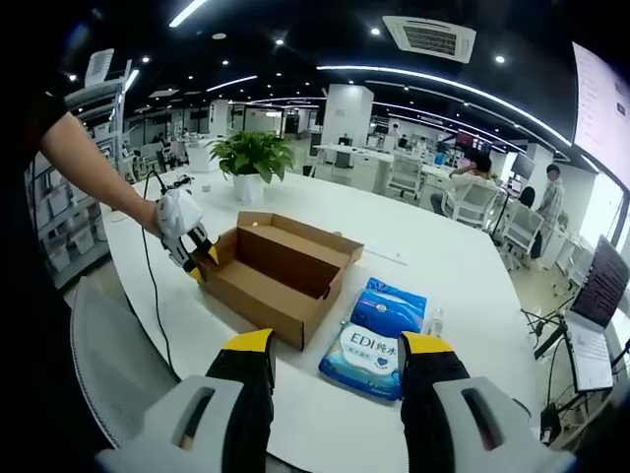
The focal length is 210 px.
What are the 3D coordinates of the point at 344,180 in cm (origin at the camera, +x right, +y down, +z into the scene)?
(26.9, -124.9, 420.1)

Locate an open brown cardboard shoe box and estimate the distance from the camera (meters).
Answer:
[281, 271], 0.464 meters

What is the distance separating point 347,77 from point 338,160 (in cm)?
238.5

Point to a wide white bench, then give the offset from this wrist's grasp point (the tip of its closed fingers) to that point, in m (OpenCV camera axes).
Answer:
[433,266], offset (0.316, 0.027, 0.476)

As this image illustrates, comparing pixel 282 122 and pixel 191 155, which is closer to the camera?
pixel 191 155

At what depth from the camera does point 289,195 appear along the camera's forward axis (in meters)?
0.967

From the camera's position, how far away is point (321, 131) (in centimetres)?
547.6

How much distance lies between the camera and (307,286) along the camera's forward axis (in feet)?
1.461

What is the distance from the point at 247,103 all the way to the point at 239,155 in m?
6.912

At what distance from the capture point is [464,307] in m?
0.449

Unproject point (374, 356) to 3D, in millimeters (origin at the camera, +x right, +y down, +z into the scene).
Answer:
(65, 172, 270)

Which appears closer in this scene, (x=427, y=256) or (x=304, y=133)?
(x=427, y=256)

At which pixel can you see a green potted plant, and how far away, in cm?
(254,158), 73.9 cm

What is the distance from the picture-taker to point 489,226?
3.032 meters

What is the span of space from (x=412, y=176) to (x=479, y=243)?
2.455 metres

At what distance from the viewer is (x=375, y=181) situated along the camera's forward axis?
324.8cm

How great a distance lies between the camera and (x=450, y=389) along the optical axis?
0.163ft

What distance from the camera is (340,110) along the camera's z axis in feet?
16.384

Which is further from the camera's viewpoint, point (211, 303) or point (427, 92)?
point (427, 92)

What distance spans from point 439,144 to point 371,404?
6.786 meters
